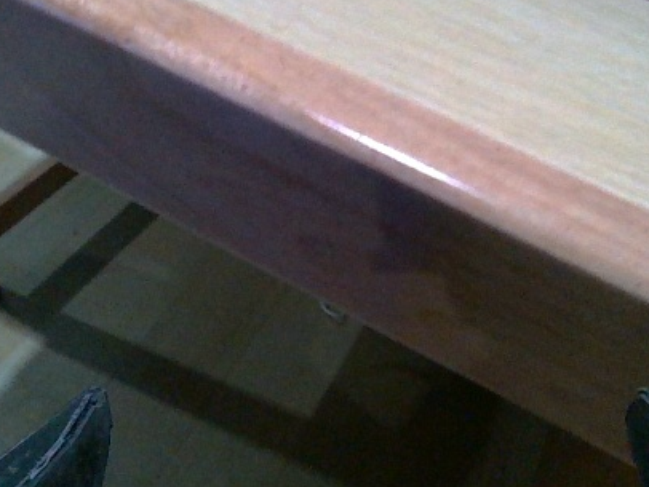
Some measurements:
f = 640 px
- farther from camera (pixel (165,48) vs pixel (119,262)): pixel (119,262)
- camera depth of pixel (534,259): 119 mm
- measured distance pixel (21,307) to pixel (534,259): 928 mm
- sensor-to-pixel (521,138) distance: 170 mm
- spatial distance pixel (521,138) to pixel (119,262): 908 mm
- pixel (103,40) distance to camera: 137 mm
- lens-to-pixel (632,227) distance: 120 mm
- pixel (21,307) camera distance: 909 mm
